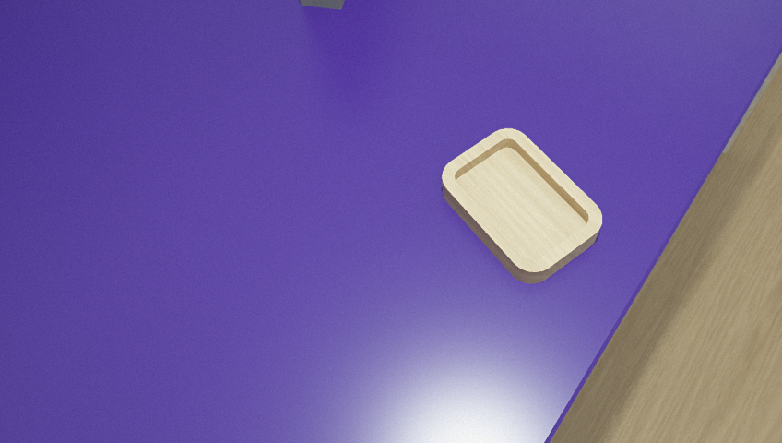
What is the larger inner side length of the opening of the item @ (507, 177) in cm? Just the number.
6.6
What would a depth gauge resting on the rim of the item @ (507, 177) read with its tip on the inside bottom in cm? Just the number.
0.9
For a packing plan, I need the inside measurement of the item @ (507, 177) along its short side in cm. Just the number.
4.1
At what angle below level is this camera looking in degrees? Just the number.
62
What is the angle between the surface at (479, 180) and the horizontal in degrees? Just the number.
0
